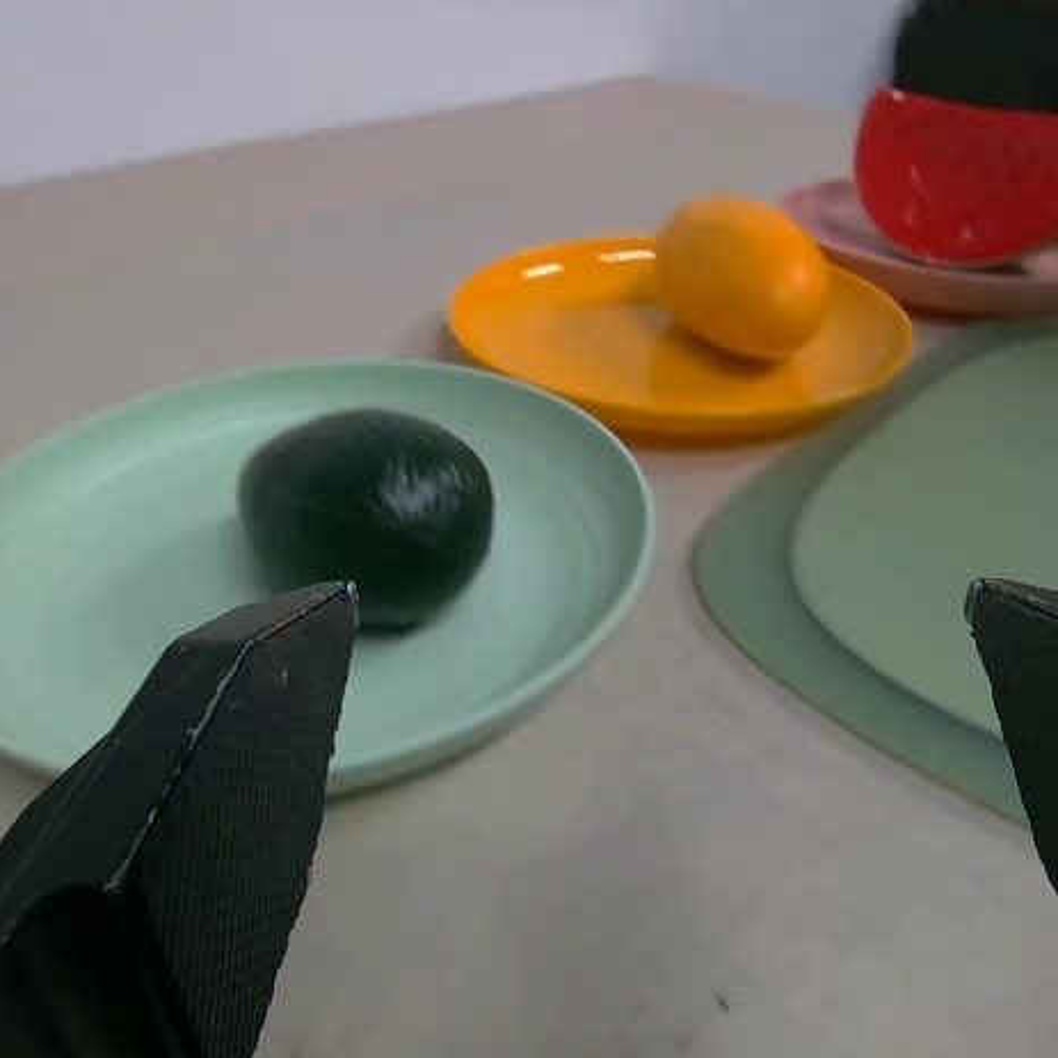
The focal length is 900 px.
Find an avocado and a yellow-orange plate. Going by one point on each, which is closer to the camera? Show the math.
Avocado: at (371, 497), depth ≈ 21.0 cm
Yellow-orange plate: at (565, 318), depth ≈ 39.2 cm
Comparison: 21.0 < 39.2
Closer to the camera: avocado
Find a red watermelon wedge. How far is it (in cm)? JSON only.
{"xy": [965, 186], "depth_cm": 40.6}
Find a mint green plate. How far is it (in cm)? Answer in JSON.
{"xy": [97, 547], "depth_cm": 25.7}
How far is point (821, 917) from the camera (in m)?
0.176
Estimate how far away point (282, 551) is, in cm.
21.9
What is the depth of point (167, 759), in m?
0.063
